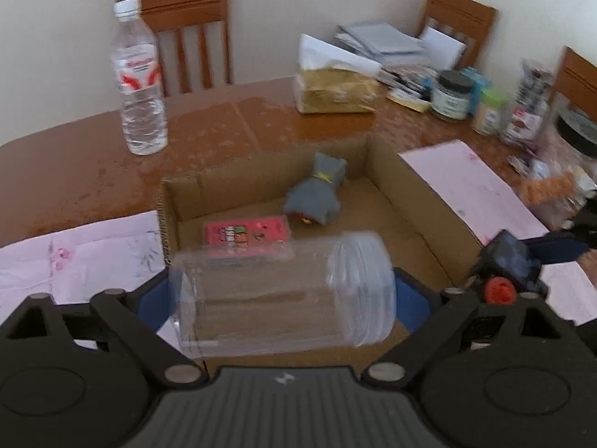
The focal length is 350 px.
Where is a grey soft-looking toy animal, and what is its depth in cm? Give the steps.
Pixel: (312, 201)
Endpoints: (307, 222), (327, 156)
Size in the image = √((327 - 307)² + (222 - 156)²) = 69 px
Real size ≈ 7.2 cm
Distance from the camera = focal length · real size / size in the image = 350 · 7.2 / 69 = 36.5 cm
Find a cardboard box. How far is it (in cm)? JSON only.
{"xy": [382, 197], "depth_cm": 39.6}
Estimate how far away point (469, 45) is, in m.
1.151
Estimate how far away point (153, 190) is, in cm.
41.8
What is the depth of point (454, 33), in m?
1.216
